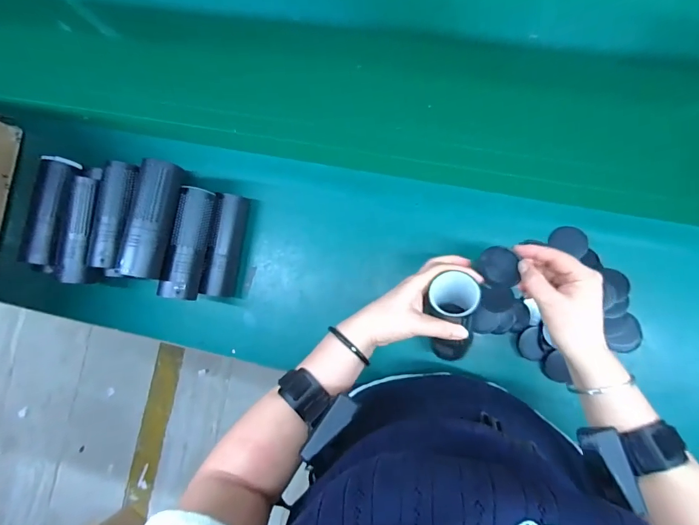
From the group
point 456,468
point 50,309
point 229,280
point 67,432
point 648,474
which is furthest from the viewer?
point 67,432

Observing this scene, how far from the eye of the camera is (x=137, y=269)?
507 millimetres

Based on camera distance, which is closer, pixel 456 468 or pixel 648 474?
pixel 456 468

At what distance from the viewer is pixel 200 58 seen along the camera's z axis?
0.786m

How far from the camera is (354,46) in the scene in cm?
65.5

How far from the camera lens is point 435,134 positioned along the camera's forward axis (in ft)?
2.143

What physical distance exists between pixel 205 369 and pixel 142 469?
418 millimetres

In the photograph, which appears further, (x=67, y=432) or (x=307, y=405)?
(x=67, y=432)

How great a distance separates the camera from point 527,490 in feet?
0.704

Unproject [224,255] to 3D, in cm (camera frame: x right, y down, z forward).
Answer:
(-19.7, -1.2, 60.0)

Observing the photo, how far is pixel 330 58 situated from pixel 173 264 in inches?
17.40

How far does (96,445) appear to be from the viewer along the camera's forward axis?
1451 millimetres

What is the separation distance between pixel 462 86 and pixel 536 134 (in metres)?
0.152

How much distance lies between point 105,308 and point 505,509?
70.3cm

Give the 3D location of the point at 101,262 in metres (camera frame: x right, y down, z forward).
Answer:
(-0.366, -0.001, 0.564)

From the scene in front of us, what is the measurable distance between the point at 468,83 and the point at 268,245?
0.433m

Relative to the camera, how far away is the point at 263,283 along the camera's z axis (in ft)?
2.051

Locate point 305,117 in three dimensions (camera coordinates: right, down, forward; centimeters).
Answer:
(-7.7, -25.7, 66.3)

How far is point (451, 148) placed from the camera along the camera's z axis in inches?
25.74

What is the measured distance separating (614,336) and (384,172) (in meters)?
0.439

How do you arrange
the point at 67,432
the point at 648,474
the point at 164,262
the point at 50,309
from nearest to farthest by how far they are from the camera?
the point at 648,474 < the point at 164,262 < the point at 50,309 < the point at 67,432

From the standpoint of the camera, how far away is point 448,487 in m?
0.212
